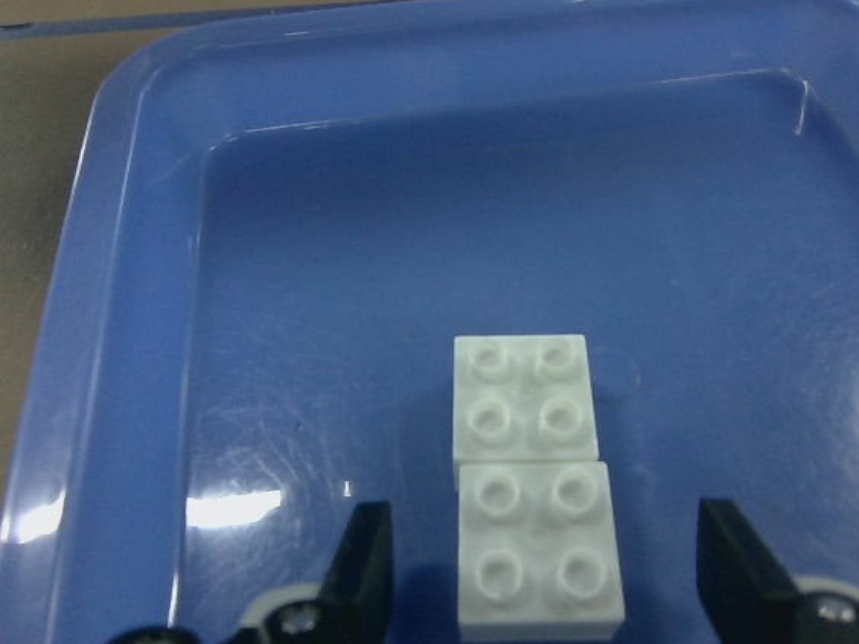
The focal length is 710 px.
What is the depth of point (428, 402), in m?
0.18
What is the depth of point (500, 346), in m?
0.17
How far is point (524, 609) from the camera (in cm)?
13.6
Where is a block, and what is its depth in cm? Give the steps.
Position in the image: (536, 541)
Edges: (459, 552), (616, 550)
Span in the image = sqrt((616 - 459)^2 + (552 - 550)^2) = 157 px
Actual span ≈ 3.1 cm
Distance from the camera = focal length * actual span / span in the image = 710 * 3.1 / 157 = 14.0 cm
